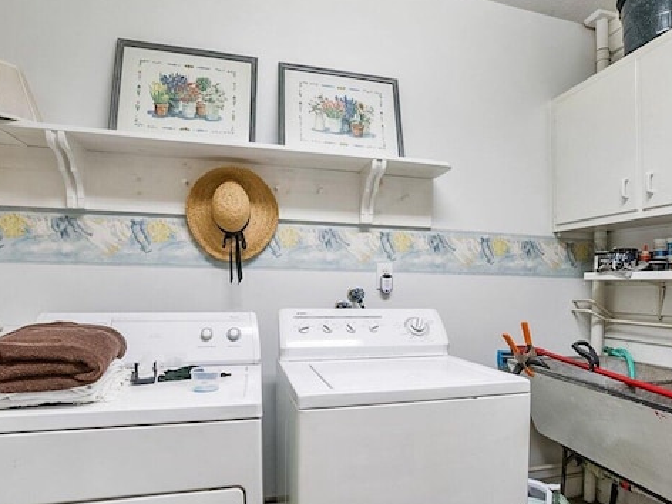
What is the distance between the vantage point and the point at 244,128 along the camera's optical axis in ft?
6.58

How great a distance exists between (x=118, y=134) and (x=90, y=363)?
3.17ft

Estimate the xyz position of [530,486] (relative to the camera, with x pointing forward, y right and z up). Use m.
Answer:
(1.85, 0.86, -1.04)

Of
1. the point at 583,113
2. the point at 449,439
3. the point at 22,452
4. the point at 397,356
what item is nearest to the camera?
the point at 22,452

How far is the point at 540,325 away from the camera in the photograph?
92.4 inches

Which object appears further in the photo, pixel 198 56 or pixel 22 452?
pixel 198 56

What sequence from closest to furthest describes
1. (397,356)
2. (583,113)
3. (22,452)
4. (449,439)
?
(22,452) < (449,439) < (397,356) < (583,113)

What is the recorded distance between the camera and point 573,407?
1729mm

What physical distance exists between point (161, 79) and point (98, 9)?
381mm

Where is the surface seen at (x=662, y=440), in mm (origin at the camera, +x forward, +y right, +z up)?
(1327, 1063, -614)

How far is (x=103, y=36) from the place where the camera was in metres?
2.01

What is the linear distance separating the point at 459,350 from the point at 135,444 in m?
1.60

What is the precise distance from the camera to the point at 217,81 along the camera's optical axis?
80.0 inches

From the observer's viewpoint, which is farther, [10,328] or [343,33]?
[343,33]

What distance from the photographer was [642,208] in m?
1.80

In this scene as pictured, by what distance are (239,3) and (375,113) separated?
77 centimetres

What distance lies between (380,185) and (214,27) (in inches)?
40.1

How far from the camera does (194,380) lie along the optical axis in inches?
54.0

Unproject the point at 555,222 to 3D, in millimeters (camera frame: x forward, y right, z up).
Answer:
(2368, 1221, 161)

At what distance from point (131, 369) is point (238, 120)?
1103 millimetres

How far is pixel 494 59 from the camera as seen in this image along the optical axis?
2.38 metres

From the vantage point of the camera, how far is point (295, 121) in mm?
2072

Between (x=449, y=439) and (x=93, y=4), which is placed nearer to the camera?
(x=449, y=439)
